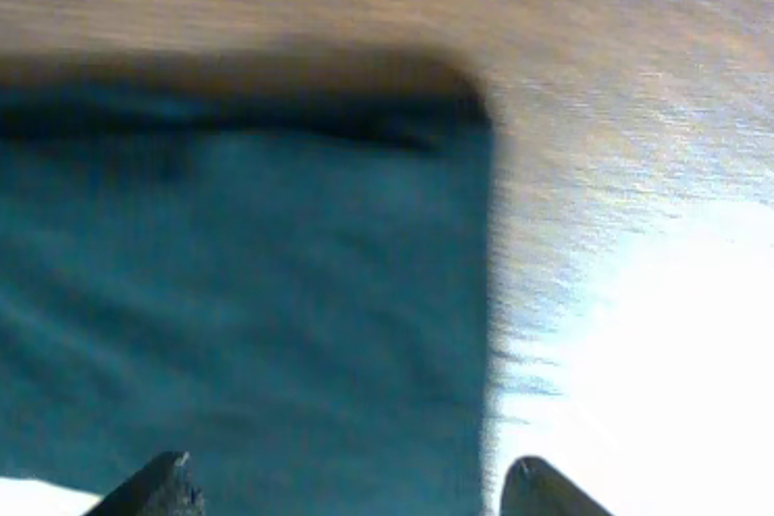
The sideways correction needed to align the end effector with the black garment seen at [59, 281] is 8.2 cm to the left.
The along-axis distance from the fingertips to the black garment seen at [59, 281] works out to 9.6 cm.
